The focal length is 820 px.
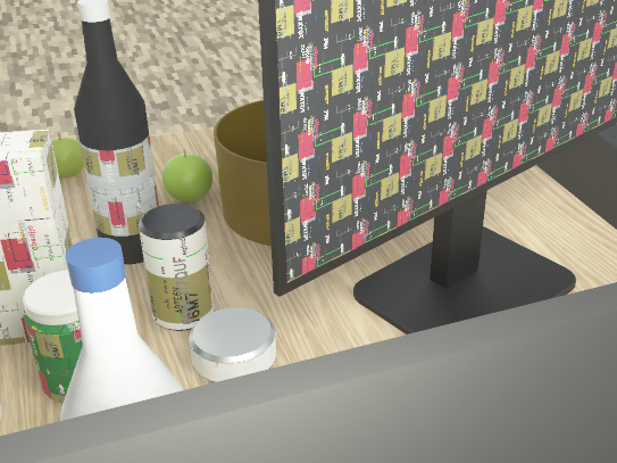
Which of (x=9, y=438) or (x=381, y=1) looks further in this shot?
(x=381, y=1)

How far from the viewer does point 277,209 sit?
0.667m

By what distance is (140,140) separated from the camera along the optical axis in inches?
36.02

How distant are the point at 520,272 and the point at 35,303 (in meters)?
0.524

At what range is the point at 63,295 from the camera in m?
0.746

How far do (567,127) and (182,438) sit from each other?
0.701 m

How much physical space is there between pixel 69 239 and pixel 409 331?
36.6 cm

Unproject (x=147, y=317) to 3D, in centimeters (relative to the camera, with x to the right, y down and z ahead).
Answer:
(-17.4, 9.3, 89.3)

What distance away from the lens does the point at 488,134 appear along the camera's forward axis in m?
0.822

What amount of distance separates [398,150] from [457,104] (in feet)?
0.267

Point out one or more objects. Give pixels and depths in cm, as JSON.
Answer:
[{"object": "can", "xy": [232, 344], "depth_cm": 79.9}, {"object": "bottle", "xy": [113, 137], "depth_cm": 89.3}, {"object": "monitor", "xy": [431, 120], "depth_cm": 75.1}]

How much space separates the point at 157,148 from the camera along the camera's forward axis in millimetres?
1241

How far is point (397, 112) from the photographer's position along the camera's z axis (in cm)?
71.5

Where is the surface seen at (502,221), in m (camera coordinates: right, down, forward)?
(0.251, -0.013, 1.047)

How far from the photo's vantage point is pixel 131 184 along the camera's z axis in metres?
0.929

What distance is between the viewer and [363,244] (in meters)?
0.759

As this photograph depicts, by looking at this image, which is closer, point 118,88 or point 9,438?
point 9,438
